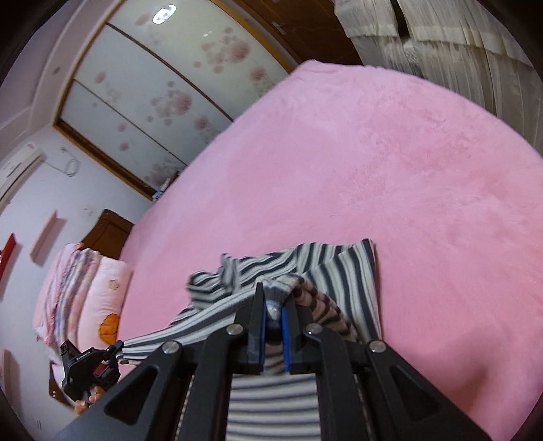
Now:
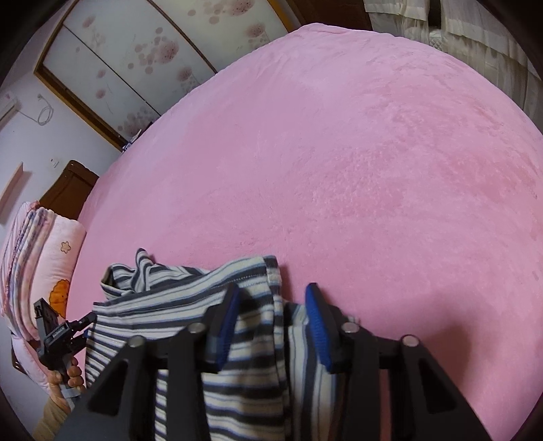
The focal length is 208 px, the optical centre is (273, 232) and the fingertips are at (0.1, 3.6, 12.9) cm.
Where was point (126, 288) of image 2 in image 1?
[213, 285]
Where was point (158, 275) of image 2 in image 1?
[247, 261]
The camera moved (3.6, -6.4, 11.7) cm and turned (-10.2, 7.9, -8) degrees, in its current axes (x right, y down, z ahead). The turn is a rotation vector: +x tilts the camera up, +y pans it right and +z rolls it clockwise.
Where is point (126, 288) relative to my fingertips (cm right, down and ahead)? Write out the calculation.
Match in image 1: (213, 285)
Lens distortion: too large to triangulate
Depth: about 22.3 cm
Right of the camera: about -20.0 cm
Down from the camera: about 7.5 cm
Offset = (right, down, depth) - fingertips = (-20.0, 7.5, 22.3) - (0.1, 3.6, 12.9) = (-20.1, 3.9, 9.4) cm
If I closed now, would that point be between the fingertips? no
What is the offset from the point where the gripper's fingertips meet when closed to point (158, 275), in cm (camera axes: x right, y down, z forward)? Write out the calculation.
Match in image 1: (247, 261)
Lens distortion: too large to triangulate
Depth: about 18.5 cm
Right of the camera: about -11.7 cm
Down from the camera: about 4.4 cm
Offset = (right, down, depth) - fingertips = (-11.7, 4.4, 18.5) - (0.1, 3.6, 12.9) = (-11.8, 0.8, 5.6) cm
If I closed now, would that point be between the fingertips? no
